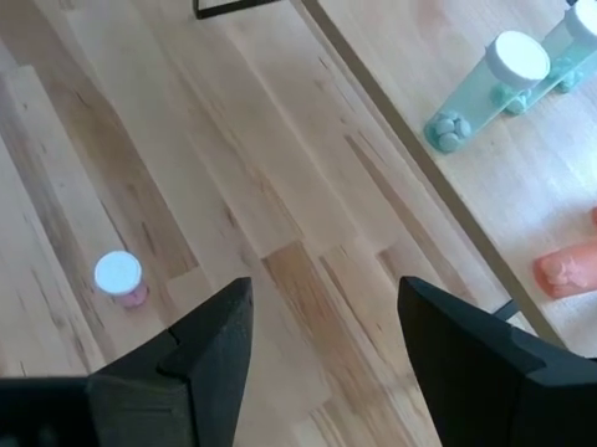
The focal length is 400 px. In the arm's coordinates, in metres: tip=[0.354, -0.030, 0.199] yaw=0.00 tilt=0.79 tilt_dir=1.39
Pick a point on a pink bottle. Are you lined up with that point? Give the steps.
Pink bottle: at (121, 276)
Where the gripper would land if lowered straight down: (257, 360)
Gap right in the picture: about -0.090 m
Gap up in the picture: about 0.040 m
Picture right, in the arm's axes = (cos(yaw), sin(yaw)) = (cos(0.00), sin(0.00)) = (1.000, 0.000)
Picture up, in the arm's axes = (-sin(yaw), cos(yaw)) = (0.000, 1.000)
Move = gap right * picture right + gap up * picture up = -0.090 * (1.000, 0.000) + 0.040 * (0.000, 1.000) = (-0.090, 0.040) m
Goal = tip + move = (0.354, -0.030) + (-0.090, 0.040) = (0.264, 0.010) m
Distance to move = sqrt((-0.090)^2 + 0.040^2) = 0.098 m
Lined up (within 0.02 m)? 0.098 >= 0.02, so no
